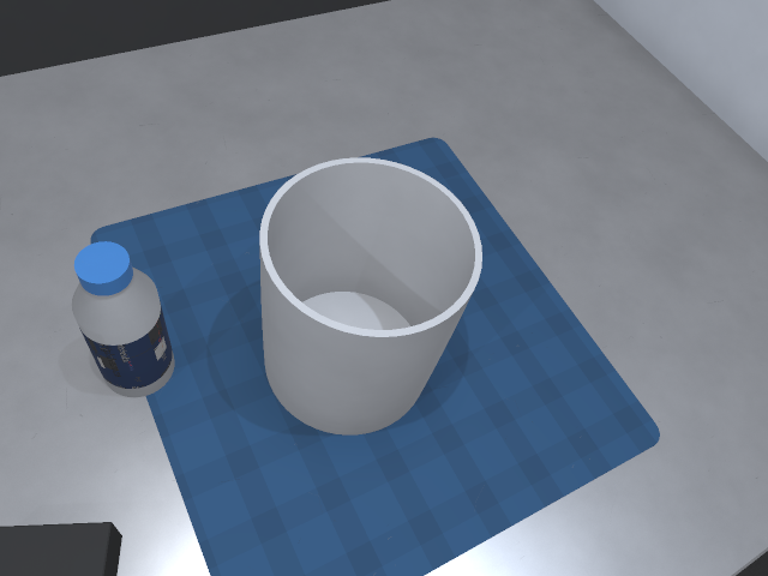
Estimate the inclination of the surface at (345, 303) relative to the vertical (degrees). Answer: 90 degrees
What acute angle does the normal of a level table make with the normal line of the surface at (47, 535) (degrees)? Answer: 0 degrees
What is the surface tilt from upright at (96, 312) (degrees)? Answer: 25 degrees
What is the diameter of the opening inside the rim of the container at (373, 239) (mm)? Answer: 125 millimeters
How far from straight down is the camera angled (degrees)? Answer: 35 degrees
